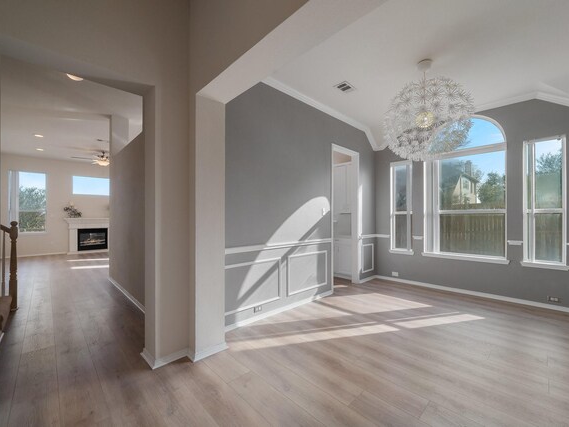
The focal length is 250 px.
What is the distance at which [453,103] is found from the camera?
7.66ft

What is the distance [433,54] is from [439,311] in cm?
311

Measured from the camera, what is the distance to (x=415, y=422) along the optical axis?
1.52m

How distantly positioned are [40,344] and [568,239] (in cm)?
623

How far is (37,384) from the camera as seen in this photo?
2.01 metres

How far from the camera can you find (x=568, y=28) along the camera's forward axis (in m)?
2.15

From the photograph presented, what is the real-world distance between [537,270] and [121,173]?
6.44 m

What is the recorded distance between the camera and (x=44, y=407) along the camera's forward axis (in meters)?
1.76

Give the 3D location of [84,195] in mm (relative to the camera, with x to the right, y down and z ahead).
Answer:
(-6702, -612, 8982)

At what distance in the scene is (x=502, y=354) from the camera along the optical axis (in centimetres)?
221

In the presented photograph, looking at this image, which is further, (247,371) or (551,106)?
(551,106)

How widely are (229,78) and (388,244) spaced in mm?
4211

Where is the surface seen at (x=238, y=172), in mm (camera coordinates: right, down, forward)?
(-521, -475, 2970)

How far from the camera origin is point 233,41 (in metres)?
1.77

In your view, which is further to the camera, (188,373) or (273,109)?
(273,109)

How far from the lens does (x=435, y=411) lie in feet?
5.23

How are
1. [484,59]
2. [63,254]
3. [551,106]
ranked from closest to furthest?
[484,59] → [551,106] → [63,254]

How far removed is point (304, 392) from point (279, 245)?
5.82ft

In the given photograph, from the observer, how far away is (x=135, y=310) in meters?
3.50

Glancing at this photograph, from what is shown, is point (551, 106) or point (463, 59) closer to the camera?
point (463, 59)

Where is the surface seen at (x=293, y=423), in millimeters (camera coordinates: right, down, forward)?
(60, 1281, 1551)

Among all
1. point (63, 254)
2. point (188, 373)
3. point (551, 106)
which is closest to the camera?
point (188, 373)

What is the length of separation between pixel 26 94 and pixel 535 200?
7.51m
